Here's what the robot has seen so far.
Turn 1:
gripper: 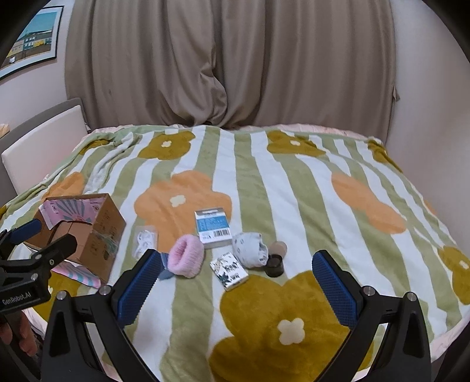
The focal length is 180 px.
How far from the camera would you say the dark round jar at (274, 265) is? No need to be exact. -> approx. 30 cm
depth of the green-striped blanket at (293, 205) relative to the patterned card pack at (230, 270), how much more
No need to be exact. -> approx. 11 cm
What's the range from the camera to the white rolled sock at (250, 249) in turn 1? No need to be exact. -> approx. 31 cm
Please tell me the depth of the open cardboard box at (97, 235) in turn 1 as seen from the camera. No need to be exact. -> approx. 27 cm
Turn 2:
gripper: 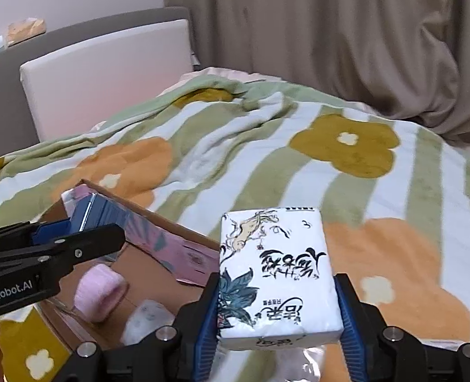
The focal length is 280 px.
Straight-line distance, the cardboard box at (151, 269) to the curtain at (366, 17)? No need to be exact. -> approx. 85 cm
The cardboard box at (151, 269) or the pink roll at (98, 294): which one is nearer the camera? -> the pink roll
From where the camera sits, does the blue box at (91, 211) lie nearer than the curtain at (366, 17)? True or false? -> true
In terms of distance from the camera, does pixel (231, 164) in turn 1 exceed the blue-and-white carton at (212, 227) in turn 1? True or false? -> true
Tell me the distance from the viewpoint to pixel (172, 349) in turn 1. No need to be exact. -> approx. 19 cm
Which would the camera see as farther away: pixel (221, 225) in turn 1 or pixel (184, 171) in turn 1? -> pixel (184, 171) in turn 1
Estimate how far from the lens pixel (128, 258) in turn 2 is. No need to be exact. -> approx. 39 cm
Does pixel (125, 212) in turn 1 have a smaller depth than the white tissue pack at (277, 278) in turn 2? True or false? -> false
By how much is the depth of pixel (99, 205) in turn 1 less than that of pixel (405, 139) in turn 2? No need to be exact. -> 23 cm
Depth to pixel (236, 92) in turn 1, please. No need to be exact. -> approx. 80 cm
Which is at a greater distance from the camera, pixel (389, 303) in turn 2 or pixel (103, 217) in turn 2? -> pixel (103, 217) in turn 2
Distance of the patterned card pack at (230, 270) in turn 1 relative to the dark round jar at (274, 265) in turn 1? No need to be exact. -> approx. 8 cm
